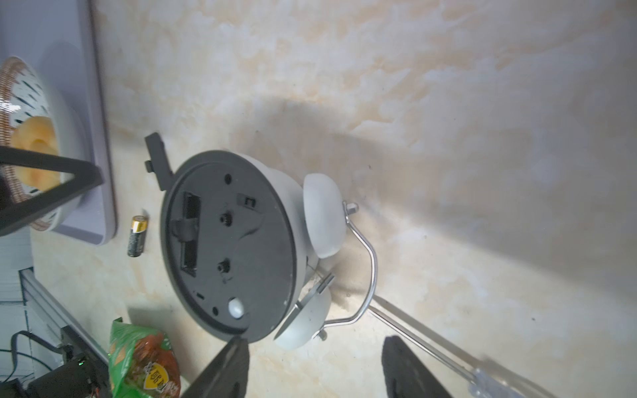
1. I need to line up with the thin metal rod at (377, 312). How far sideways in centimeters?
right: 3.8
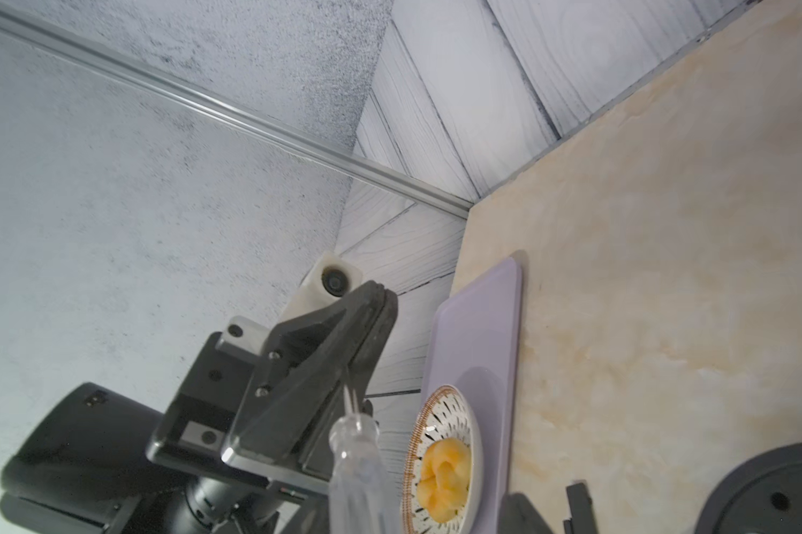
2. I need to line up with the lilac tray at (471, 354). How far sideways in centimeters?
right: 6.8
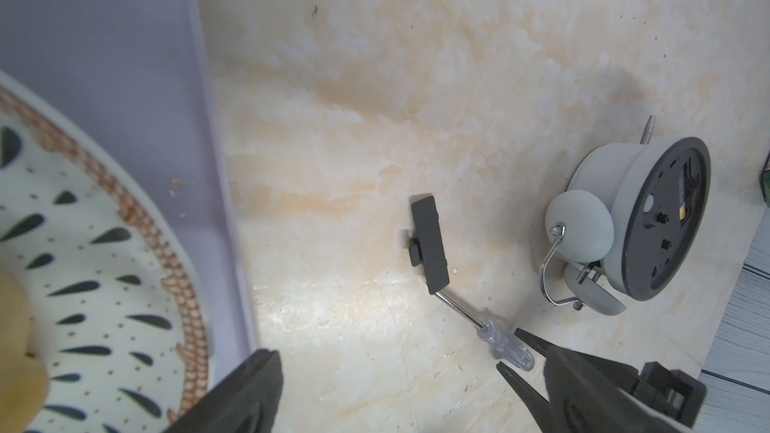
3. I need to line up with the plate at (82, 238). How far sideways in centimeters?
left: 10.5
